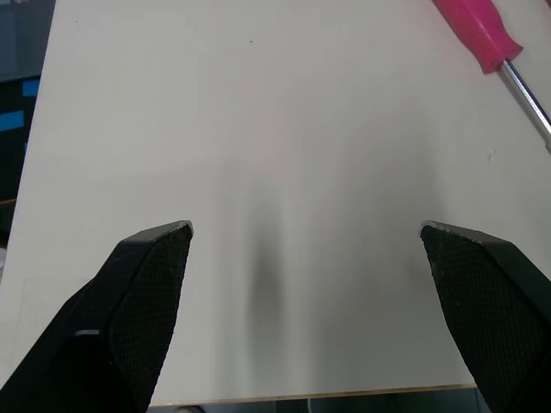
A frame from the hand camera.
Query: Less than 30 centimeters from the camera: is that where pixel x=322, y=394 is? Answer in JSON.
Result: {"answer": true}
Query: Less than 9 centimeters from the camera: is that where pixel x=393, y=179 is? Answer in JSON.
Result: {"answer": false}
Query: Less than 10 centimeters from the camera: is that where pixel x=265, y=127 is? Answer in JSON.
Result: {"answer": false}
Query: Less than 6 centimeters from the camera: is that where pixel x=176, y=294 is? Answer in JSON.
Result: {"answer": false}
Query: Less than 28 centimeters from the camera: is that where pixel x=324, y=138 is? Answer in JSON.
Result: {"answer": true}
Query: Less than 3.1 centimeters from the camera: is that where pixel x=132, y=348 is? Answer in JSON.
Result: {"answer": false}
